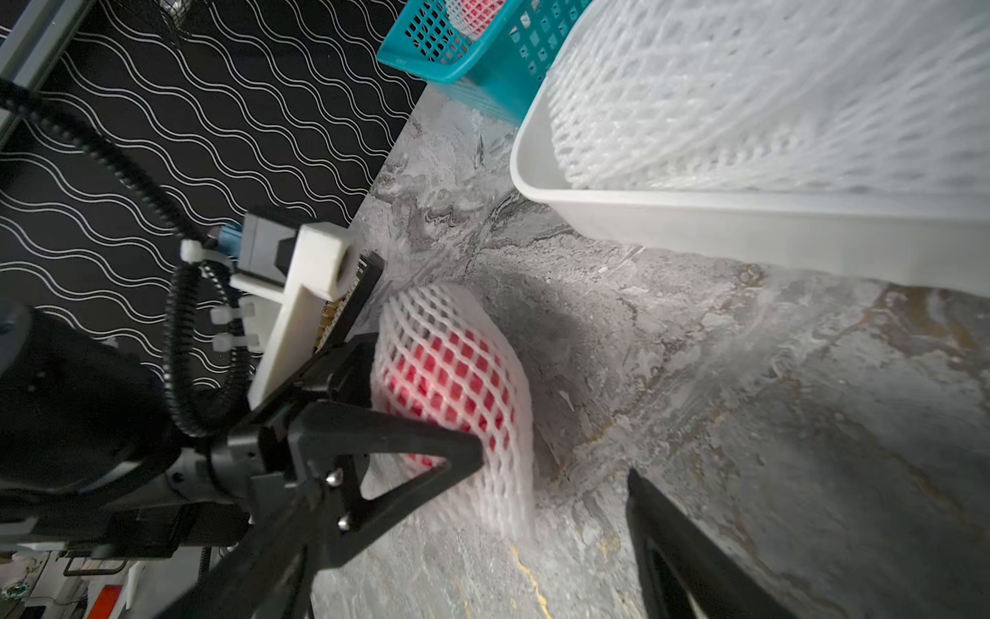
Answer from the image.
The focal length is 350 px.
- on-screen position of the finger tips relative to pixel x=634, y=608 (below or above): above
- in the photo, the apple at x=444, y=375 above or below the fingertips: above
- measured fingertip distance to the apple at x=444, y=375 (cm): 6.8
